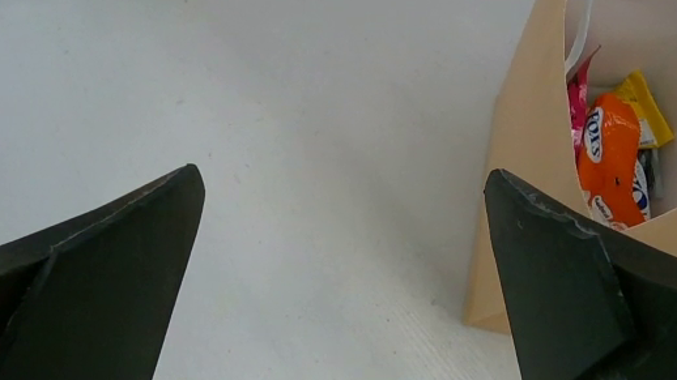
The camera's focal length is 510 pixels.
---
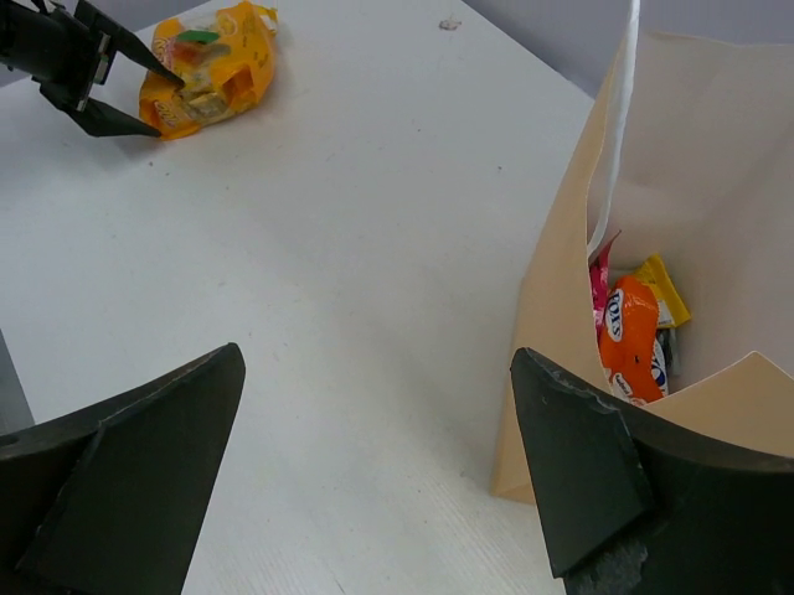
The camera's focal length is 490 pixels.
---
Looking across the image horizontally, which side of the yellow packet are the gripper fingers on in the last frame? left
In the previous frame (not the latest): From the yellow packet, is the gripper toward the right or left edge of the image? left
